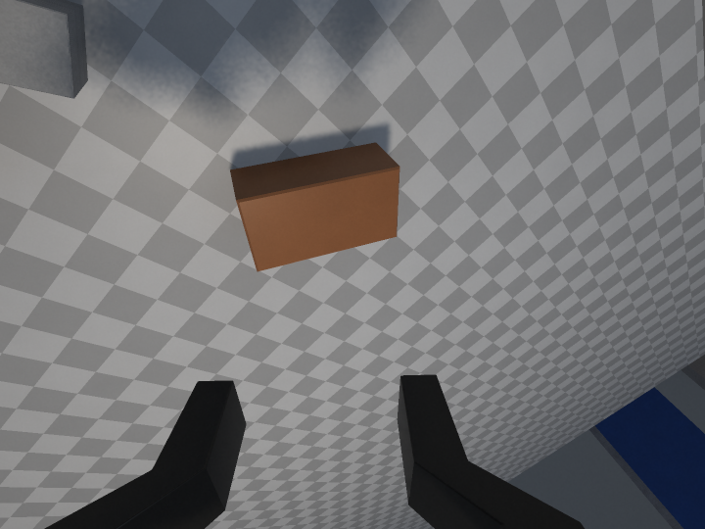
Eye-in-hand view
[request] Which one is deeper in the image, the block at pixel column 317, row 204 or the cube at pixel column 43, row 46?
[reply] Farther: the block
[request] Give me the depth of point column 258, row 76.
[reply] 18.1 cm, roughly.
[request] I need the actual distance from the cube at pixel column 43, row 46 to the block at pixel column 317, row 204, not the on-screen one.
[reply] I get 12.0 cm.
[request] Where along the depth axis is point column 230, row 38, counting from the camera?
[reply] Estimated at 16.7 cm.
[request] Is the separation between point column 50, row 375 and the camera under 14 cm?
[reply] No.
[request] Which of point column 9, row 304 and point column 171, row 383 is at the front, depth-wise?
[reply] Point column 9, row 304, it seems.
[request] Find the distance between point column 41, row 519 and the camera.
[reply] 35.5 cm or so.
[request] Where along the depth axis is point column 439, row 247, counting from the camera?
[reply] 30.1 cm, roughly.
